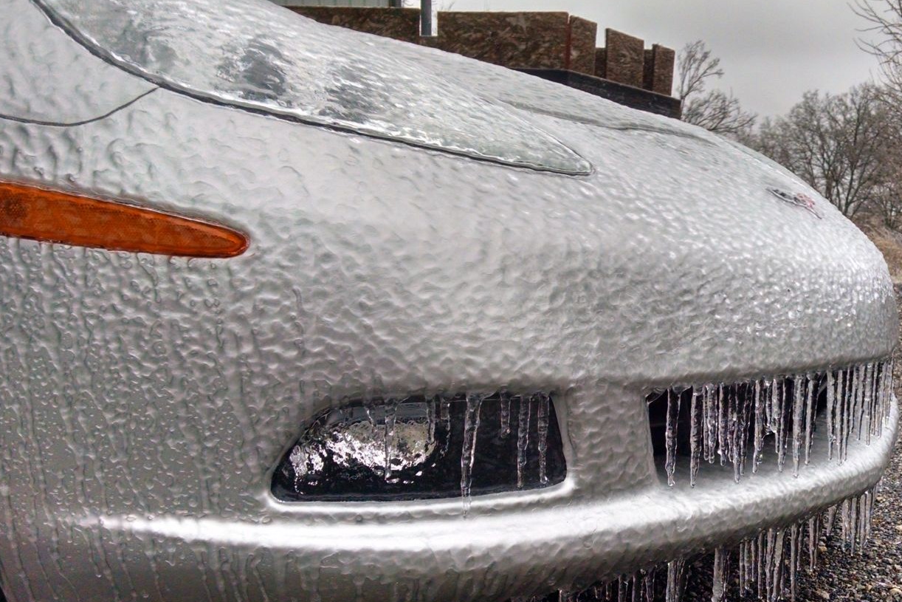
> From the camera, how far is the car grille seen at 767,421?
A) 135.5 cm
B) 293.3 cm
A
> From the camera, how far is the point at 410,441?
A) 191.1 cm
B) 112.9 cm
B
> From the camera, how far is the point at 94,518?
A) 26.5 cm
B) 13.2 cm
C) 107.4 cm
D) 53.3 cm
C
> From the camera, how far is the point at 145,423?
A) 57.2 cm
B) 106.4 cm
B
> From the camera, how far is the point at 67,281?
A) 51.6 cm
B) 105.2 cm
B
